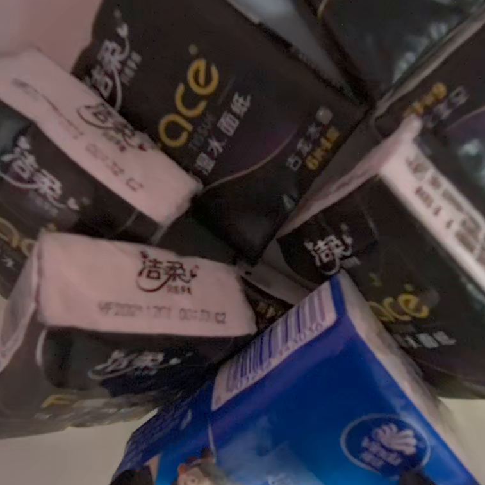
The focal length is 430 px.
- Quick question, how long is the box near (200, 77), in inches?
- 2.3 in
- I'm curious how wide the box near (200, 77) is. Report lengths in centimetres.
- 3.4 cm
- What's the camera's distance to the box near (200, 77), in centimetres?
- 9.6 cm
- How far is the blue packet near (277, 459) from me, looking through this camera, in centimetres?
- 9.1 cm
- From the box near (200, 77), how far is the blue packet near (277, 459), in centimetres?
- 7.9 cm
